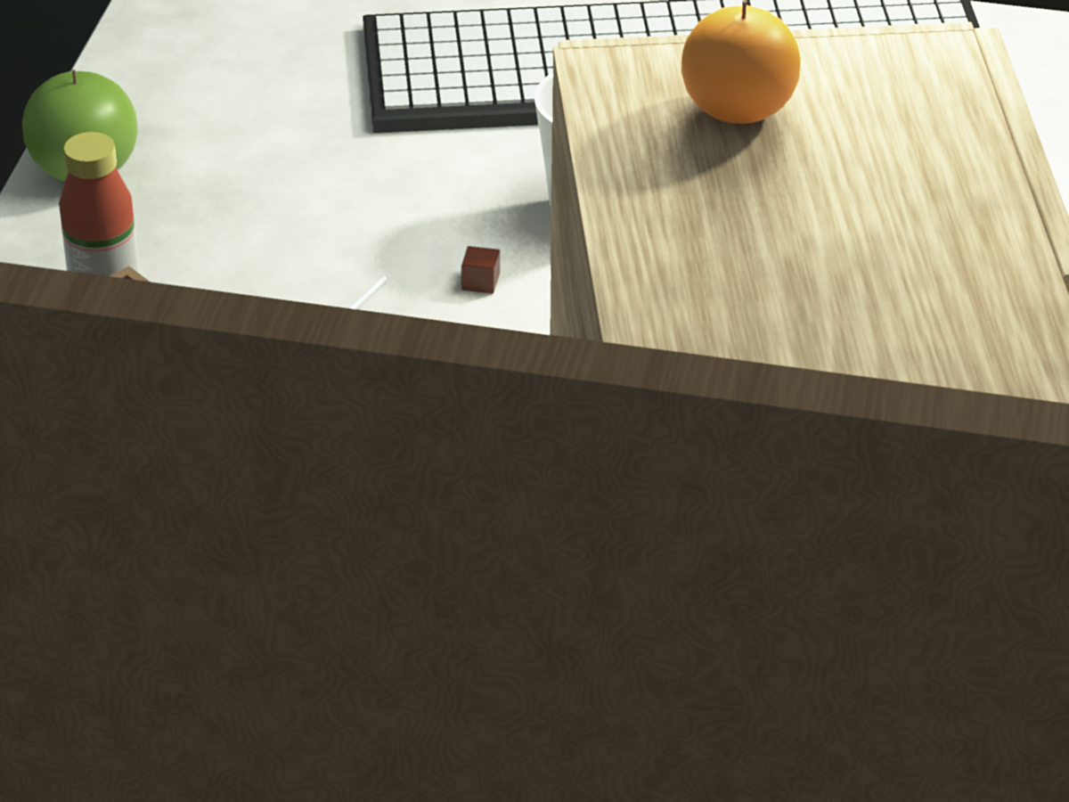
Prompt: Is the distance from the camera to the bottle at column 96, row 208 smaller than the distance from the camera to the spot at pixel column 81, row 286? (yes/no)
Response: no

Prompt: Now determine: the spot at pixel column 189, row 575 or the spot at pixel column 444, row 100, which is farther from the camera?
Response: the spot at pixel column 444, row 100

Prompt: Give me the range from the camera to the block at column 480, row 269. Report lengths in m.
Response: 1.90 m

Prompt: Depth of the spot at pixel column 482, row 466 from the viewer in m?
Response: 0.97 m

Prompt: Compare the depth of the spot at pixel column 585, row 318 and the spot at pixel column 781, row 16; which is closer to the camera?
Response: the spot at pixel column 585, row 318

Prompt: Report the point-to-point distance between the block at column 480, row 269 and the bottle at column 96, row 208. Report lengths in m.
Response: 0.25 m

